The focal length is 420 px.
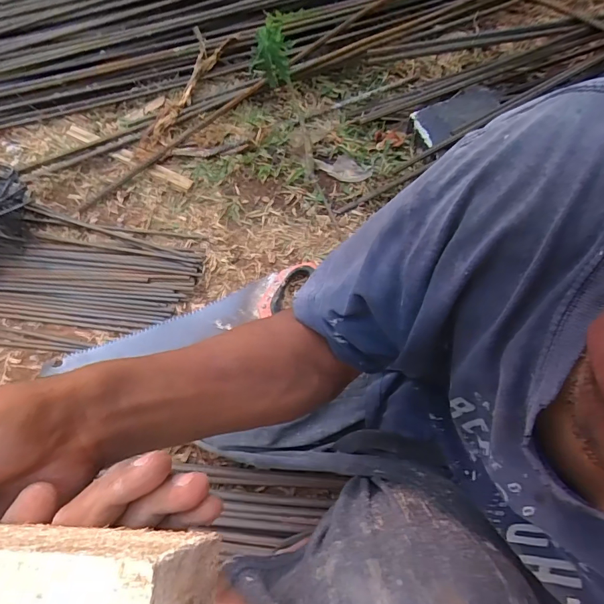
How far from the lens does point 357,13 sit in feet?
3.42

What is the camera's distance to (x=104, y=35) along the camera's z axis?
3.216 feet

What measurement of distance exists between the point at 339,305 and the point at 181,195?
674 millimetres

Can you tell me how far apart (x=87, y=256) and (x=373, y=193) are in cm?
57.6

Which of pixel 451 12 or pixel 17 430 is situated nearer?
pixel 17 430

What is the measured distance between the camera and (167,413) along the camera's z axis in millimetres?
239

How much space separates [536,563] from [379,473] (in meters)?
0.16

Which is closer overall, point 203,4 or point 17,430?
point 17,430

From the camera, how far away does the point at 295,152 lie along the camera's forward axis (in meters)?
0.89

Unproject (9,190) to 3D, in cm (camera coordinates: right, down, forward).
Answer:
(-55.3, -21.1, 79.6)

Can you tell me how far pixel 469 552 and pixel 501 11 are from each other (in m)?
1.24

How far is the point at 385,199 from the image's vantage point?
88.4 cm

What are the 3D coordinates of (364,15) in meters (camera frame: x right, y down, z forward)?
(0.154, -0.707, 1.037)

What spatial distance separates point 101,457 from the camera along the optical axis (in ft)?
0.68

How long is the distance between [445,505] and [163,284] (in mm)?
600

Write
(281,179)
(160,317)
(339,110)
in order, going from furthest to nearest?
1. (339,110)
2. (281,179)
3. (160,317)

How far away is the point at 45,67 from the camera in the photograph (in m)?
0.94

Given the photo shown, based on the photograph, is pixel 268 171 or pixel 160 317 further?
pixel 268 171

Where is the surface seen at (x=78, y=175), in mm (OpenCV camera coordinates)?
(-472, -266, 886)

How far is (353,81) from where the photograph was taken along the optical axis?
1.04m

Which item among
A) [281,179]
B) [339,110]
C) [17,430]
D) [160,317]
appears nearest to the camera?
[17,430]

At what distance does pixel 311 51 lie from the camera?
1.00 m

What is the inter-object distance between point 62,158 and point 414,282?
35.62 inches
